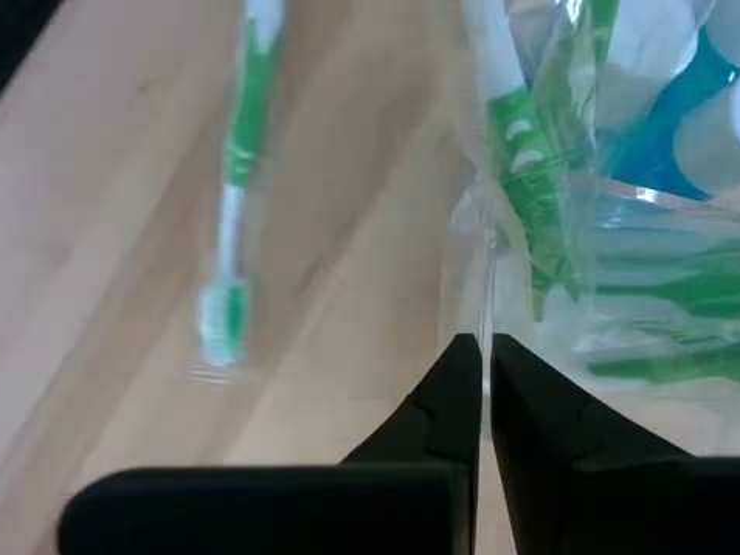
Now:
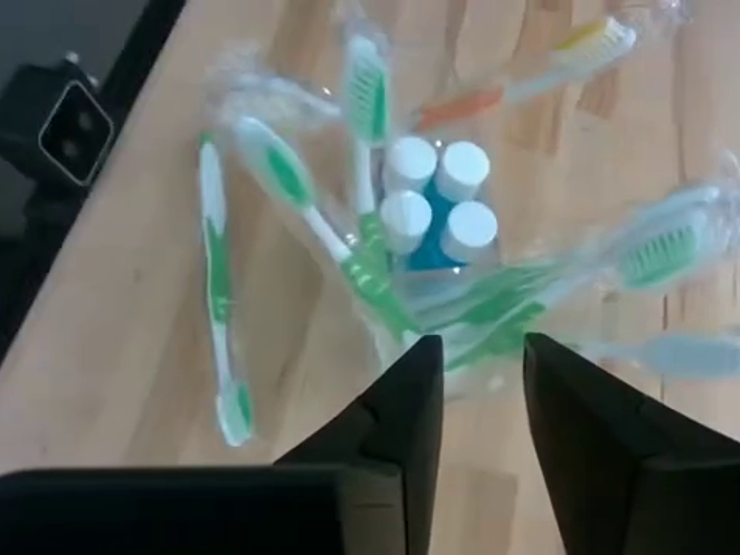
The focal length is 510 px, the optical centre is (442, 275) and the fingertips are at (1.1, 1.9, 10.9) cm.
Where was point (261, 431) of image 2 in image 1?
[255, 353]
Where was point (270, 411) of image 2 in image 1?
[279, 326]
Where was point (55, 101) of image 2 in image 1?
out of view
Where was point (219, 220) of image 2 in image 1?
[268, 30]
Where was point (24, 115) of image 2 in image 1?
out of view
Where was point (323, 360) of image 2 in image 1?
[368, 271]
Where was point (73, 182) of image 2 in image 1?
out of view
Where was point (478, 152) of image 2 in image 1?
out of view
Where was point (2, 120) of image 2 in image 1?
out of view
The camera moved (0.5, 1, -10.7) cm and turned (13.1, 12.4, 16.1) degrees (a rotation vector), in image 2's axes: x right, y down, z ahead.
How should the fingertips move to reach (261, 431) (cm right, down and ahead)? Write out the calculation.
Match in image 1: (255, 353)
Lens distortion: small
Corrected for the turn = (255, 353) rotated by (-13.1, -12.4, -16.1) degrees = (150, 572)
Disparity in y = 572 - 431 = 141 px
Pixels from centre = 572 - 275 = 297 px
Depth = (focal length * move down - pixels from centre * move ahead) / disparity = (510 * 1 - 297 * (-10.7)) / 141 = (510 - (-3177.9)) / 141 = 3687.9 / 141 = 26.2 cm
Right of the camera = (x - centre x) * depth / focal length = (261 - 442) * 26.2 / 510 = -9.3 cm
Down from the camera = (y - centre y) * depth / focal length = (431 - 275) * 26.2 / 510 = 8.0 cm
From the fingertips = (right, down, depth) - fingertips = (-9.3, 8.0, 26.2) - (1.1, 1.9, 10.9) = (-10.4, 6.1, 15.3) cm
Between the fingers? no
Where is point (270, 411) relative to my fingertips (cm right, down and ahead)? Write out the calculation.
Match in image 1: (279, 326)
Lens distortion: small
Corrected for the turn = (279, 326) rotated by (-13.1, -12.4, -16.1) degrees = (174, 528)
Disparity in y = 528 - 411 = 117 px
Pixels from centre = 528 - 275 = 253 px
Depth = (focal length * move down - pixels from centre * move ahead) / disparity = (510 * 1 - 253 * (-10.7)) / 117 = (510 - (-2707.1)) / 117 = 3217.1 / 117 = 27.5 cm
Right of the camera = (x - centre x) * depth / focal length = (270 - 442) * 27.5 / 510 = -9.3 cm
Down from the camera = (y - centre y) * depth / focal length = (411 - 275) * 27.5 / 510 = 7.3 cm
From the fingertips = (right, down, depth) - fingertips = (-9.3, 7.3, 27.5) - (1.1, 1.9, 10.9) = (-10.4, 5.4, 16.6) cm
Between the fingers? no
